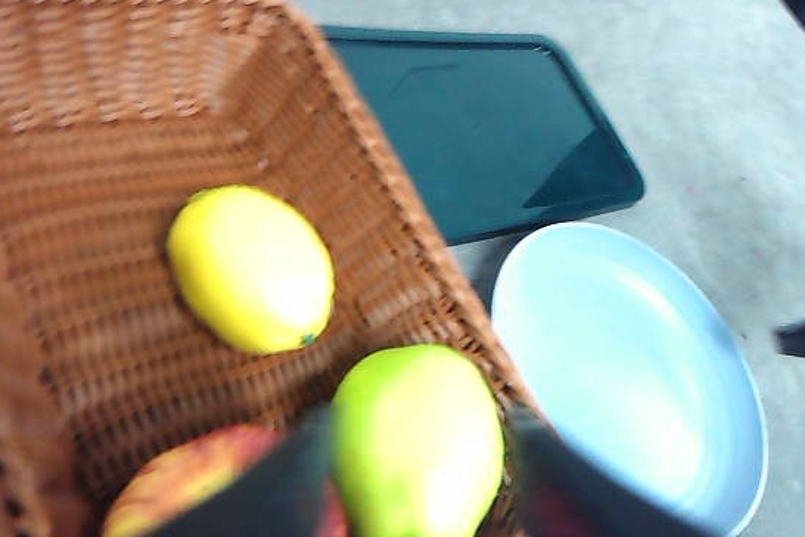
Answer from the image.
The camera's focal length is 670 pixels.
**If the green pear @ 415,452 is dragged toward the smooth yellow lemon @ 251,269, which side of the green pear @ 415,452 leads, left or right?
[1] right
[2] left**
2

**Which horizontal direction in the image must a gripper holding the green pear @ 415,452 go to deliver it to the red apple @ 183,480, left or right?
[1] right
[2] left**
2

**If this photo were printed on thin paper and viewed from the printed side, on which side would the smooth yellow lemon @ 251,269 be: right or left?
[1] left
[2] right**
1

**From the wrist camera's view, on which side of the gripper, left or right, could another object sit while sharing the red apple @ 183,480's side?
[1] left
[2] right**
1

